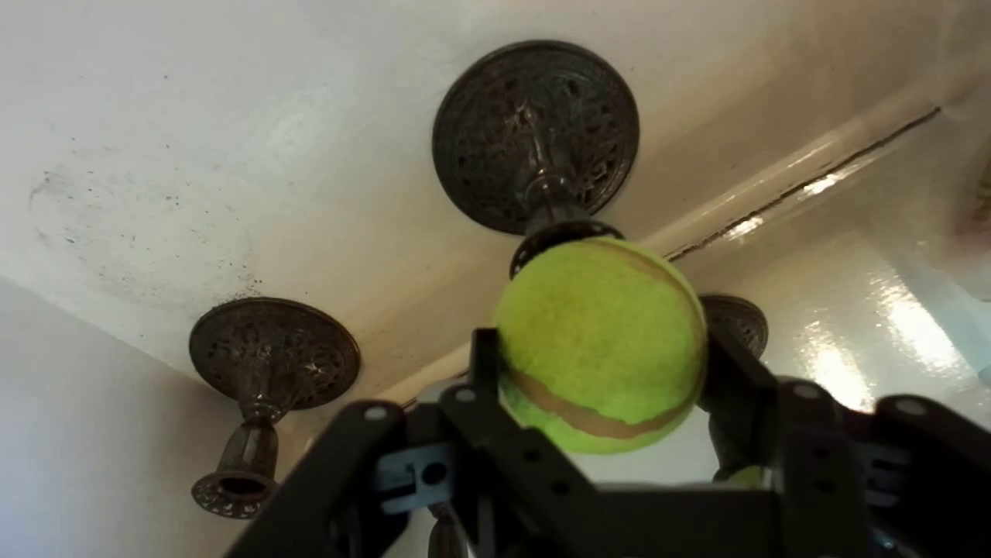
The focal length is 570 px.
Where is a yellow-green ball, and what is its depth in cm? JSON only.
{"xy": [603, 363], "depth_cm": 14.7}
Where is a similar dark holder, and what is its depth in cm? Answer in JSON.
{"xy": [272, 356], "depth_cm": 31.0}
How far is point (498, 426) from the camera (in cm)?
10.7
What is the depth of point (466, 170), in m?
0.25
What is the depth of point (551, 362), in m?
0.15
